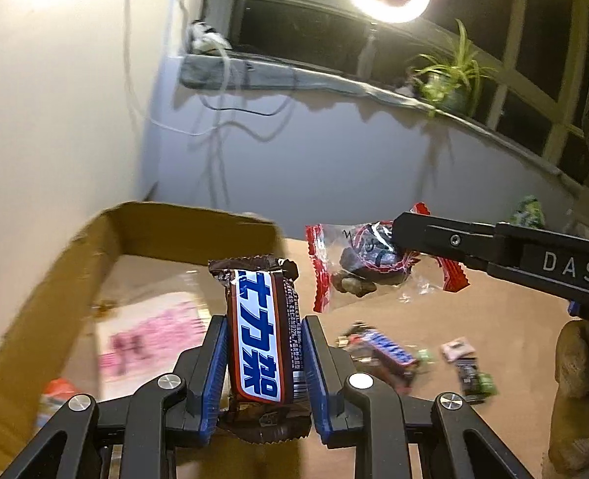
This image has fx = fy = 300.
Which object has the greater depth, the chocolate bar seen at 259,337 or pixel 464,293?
pixel 464,293

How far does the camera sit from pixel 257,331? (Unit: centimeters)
11

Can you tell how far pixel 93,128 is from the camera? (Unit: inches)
13

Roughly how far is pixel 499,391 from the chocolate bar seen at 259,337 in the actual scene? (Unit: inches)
11

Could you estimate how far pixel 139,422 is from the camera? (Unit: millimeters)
56

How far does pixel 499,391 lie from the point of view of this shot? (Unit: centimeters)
23

